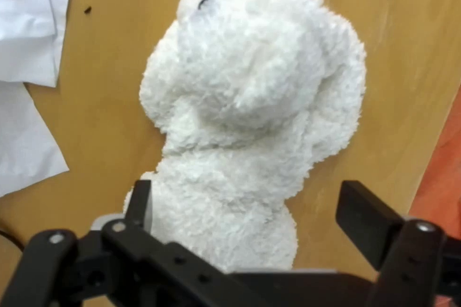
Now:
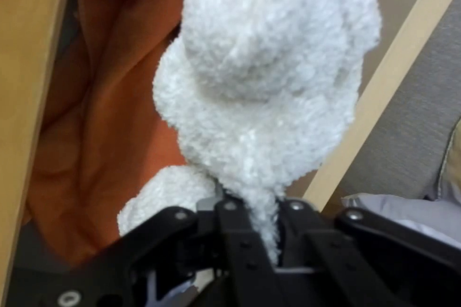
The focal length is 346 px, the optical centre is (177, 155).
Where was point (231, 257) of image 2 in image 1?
on the gripper
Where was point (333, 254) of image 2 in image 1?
on the gripper
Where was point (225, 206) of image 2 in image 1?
on the gripper
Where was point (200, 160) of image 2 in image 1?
moved
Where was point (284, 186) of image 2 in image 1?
moved
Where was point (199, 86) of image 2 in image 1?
moved
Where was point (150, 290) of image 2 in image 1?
on the gripper
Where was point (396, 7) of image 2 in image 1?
out of view
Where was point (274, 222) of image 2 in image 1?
on the gripper
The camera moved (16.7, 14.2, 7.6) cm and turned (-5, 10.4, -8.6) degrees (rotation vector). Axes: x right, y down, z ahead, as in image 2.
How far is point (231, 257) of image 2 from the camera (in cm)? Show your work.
Match in image 1: it moves with the camera, so can't triangulate
Depth by eye ≈ 9.1 cm
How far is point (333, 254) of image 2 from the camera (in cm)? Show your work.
Match in image 1: it moves with the camera, so can't triangulate
Depth by eye ≈ 9.3 cm
